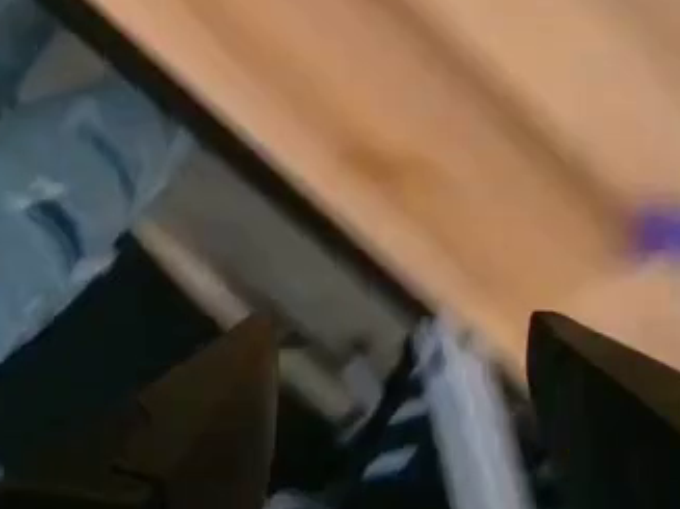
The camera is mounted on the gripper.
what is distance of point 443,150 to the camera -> about 0.21 metres
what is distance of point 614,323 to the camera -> about 0.23 metres
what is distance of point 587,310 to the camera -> about 0.23 metres
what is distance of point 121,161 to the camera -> about 0.63 metres
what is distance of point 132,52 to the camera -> about 0.25 metres
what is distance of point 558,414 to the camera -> about 0.09 metres
